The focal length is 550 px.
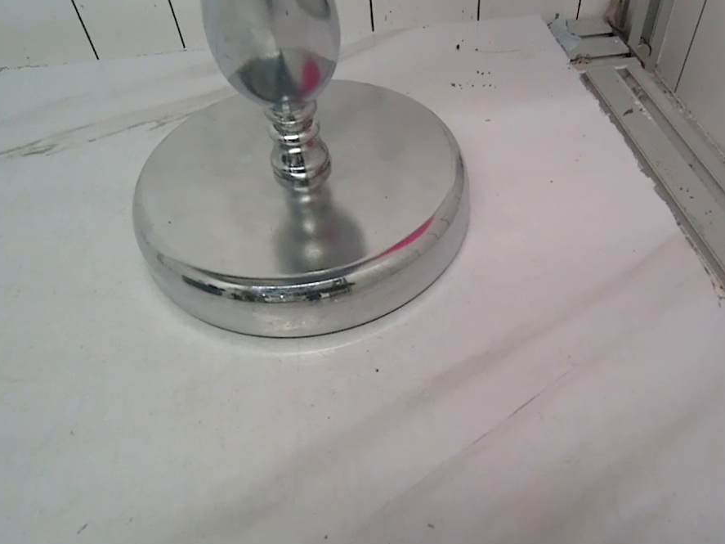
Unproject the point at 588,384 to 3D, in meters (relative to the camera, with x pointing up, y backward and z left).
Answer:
(-0.039, -0.192, -0.085)

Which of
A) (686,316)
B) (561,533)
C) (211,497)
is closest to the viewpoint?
(561,533)

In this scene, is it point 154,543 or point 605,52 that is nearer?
point 154,543

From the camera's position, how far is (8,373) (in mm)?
228

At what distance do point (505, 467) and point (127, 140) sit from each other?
0.271m

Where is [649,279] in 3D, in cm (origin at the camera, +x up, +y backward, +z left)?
(-0.3, -22.6, -12.6)

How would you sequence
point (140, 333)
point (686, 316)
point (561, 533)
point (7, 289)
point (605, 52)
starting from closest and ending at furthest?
1. point (561, 533)
2. point (686, 316)
3. point (140, 333)
4. point (7, 289)
5. point (605, 52)

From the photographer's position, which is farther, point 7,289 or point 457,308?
point 7,289

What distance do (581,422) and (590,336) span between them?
0.038 m

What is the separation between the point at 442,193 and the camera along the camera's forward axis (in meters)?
0.240

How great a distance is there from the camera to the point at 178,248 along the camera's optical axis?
23.8 cm

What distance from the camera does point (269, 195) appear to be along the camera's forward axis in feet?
0.831

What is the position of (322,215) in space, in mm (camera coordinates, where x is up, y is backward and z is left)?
(20, -241, 15)

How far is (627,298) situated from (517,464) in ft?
0.297

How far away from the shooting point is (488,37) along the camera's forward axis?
394 mm

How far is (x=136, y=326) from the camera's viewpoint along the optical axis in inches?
9.39

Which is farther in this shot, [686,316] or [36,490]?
[686,316]

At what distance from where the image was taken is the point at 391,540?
0.162 meters

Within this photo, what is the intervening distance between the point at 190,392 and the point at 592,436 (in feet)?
0.485

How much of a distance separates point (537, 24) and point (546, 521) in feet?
1.125

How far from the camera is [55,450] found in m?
0.201

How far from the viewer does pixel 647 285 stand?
224mm

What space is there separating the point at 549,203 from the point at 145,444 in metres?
0.196
